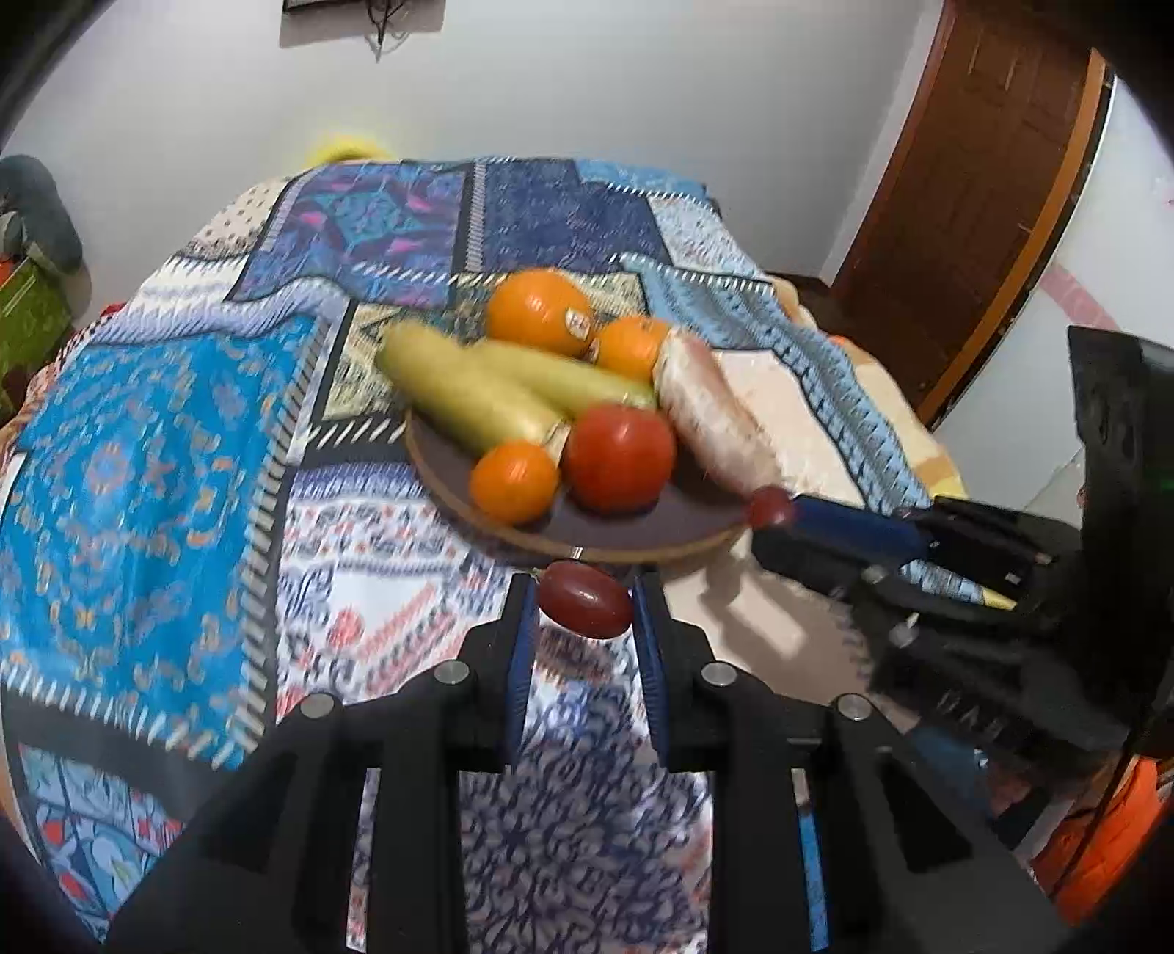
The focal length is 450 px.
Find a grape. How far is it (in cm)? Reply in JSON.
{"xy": [585, 599], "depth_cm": 11.3}
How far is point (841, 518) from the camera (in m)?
0.147
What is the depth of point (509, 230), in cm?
39.0
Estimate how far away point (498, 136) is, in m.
0.973
